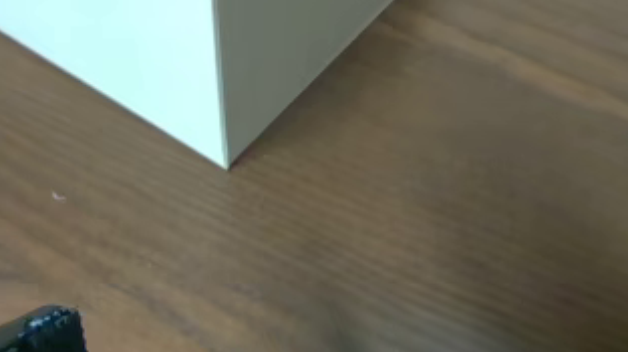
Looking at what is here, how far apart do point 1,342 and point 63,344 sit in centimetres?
1.1

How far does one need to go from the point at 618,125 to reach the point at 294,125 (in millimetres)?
152

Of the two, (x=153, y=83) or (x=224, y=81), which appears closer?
(x=224, y=81)

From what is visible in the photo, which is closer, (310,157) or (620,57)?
(310,157)

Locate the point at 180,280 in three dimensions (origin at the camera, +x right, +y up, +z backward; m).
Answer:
(-0.046, -0.036, -0.239)

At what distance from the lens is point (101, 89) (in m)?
0.28

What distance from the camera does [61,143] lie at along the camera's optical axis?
0.27 m

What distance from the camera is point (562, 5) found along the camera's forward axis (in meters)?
0.34

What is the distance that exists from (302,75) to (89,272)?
4.54 inches

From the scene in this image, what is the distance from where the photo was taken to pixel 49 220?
0.25 meters

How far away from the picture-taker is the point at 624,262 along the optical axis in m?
0.25

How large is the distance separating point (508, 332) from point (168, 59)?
155 mm

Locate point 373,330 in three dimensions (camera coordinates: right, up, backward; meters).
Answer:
(0.021, -0.054, -0.232)

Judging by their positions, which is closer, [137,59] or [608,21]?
[137,59]

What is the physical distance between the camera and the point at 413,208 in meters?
0.26

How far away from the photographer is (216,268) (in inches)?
9.54

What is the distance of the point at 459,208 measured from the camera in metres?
0.26

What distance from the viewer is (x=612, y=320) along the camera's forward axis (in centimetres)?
23.7

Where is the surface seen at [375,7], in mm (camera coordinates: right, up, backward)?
(31, 84, -319)

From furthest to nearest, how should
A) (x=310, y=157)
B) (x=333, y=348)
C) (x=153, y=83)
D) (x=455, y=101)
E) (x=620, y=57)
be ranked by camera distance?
(x=620, y=57) > (x=455, y=101) > (x=310, y=157) > (x=153, y=83) > (x=333, y=348)

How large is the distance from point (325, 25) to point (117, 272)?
0.417 feet

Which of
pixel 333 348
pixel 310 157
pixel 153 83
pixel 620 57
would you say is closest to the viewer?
pixel 333 348

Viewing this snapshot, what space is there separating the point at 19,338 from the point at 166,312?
0.14 meters
